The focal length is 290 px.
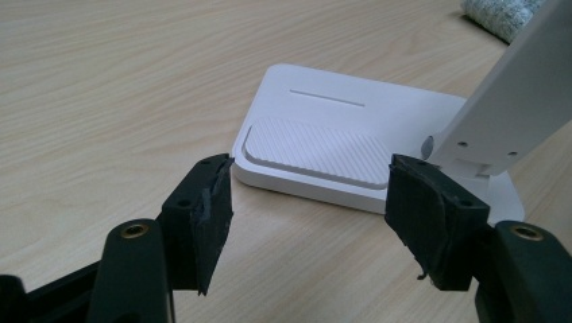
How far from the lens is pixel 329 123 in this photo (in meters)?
0.200

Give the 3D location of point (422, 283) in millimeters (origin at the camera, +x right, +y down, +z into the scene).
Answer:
(71, 63, 150)

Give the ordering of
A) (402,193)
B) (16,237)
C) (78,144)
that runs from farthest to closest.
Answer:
(78,144)
(16,237)
(402,193)

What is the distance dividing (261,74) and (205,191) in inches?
7.72

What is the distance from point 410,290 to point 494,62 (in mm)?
276

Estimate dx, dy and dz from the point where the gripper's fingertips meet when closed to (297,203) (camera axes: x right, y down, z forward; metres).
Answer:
(-0.003, 0.018, 0.061)

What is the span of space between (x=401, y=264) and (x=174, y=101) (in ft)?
0.621

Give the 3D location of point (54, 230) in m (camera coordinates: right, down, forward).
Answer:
(-0.120, 0.036, 0.151)

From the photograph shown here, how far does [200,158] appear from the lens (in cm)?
19.0

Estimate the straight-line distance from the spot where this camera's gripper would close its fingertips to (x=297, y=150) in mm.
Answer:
65

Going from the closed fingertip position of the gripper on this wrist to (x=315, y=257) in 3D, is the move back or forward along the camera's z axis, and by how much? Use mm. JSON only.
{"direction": "forward", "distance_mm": 41}

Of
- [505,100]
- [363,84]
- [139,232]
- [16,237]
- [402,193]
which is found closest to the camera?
[139,232]

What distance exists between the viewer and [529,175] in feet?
0.672

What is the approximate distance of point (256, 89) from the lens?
0.788 ft

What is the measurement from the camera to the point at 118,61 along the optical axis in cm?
24.8

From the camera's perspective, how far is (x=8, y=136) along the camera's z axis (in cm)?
18.7

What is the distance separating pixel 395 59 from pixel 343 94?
0.106 metres

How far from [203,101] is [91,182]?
9.4 cm

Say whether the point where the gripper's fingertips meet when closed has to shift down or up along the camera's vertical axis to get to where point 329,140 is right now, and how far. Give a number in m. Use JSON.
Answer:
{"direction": "up", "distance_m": 0.021}

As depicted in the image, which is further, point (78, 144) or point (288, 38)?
point (288, 38)

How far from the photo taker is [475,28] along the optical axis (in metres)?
0.351

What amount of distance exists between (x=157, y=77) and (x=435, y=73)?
9.93 inches

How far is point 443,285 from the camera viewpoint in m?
0.076

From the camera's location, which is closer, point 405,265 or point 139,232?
point 139,232

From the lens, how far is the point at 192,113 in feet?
0.708

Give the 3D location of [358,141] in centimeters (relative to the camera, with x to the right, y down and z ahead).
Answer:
(4.7, -1.3, 19.0)

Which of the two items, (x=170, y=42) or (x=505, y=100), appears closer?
(x=505, y=100)
